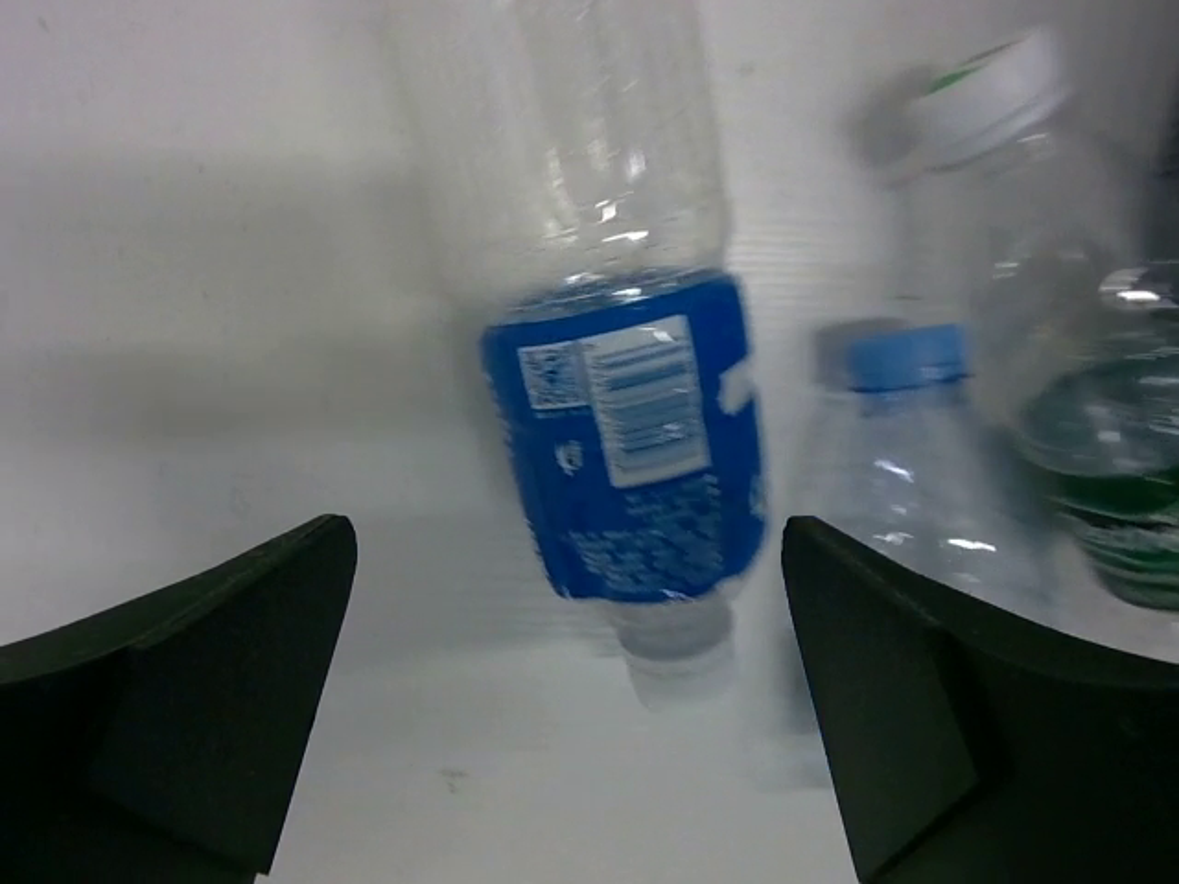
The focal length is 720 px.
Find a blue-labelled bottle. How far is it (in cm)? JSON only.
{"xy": [562, 111], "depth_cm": 18.5}
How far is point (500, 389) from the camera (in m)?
0.160
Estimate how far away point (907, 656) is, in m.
0.091
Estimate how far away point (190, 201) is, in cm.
17.5
